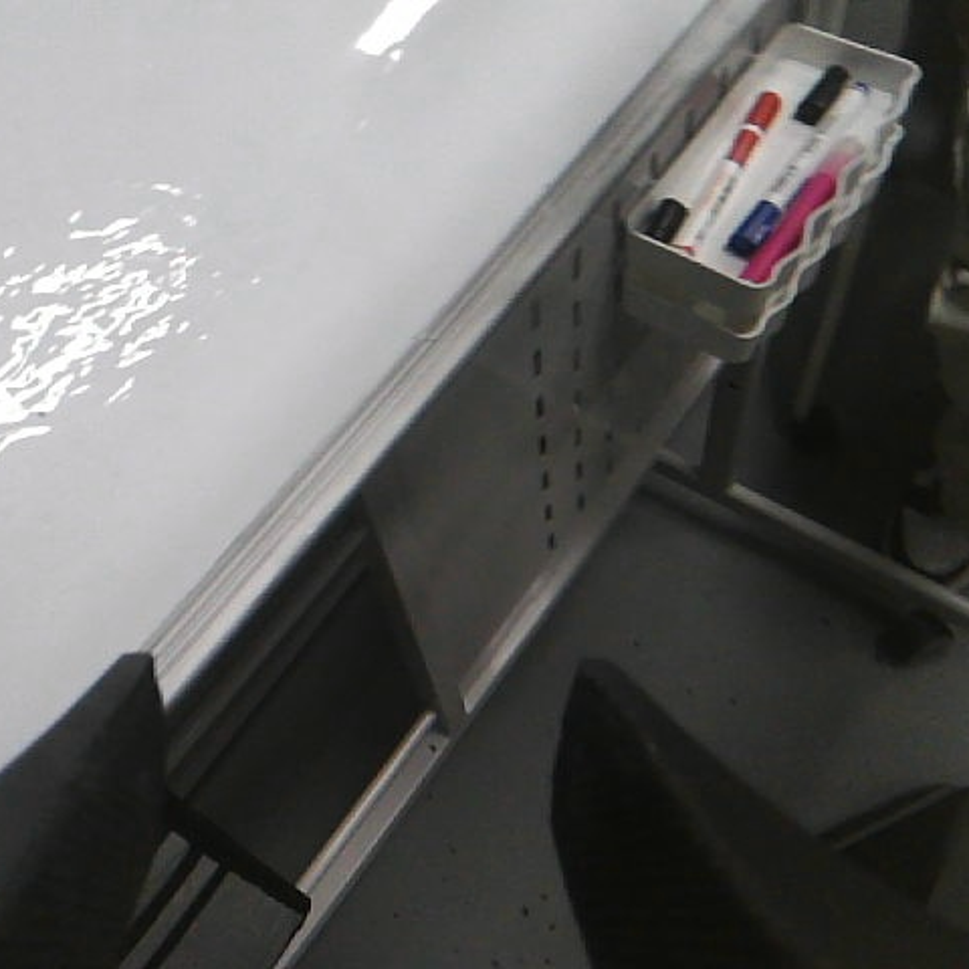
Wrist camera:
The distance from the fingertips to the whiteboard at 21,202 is 21.8 centimeters.
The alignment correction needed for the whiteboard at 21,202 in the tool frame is 9.4 centimeters to the left and 3.6 centimeters up.
